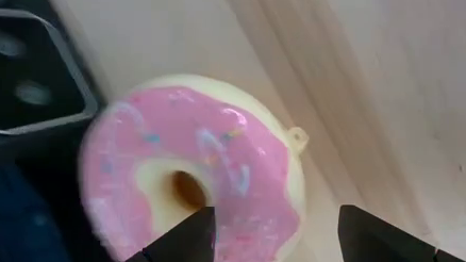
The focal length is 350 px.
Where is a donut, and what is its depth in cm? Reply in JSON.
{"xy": [187, 148], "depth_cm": 10.0}
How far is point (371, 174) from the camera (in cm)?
11.8
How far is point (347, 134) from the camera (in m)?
0.117
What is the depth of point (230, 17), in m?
0.118
